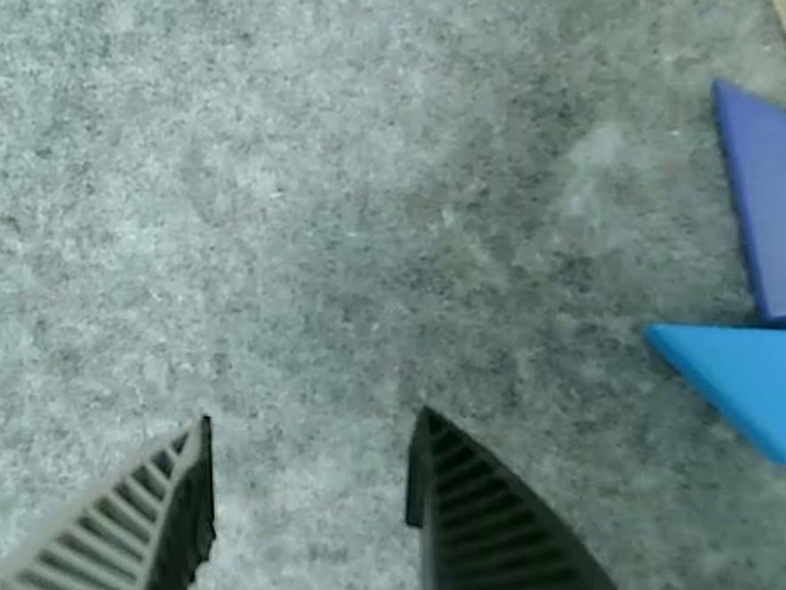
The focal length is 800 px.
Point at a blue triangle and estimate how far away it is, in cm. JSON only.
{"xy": [770, 381], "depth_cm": 12.7}
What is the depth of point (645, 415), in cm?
14.3
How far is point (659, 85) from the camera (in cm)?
14.4
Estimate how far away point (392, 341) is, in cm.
14.8
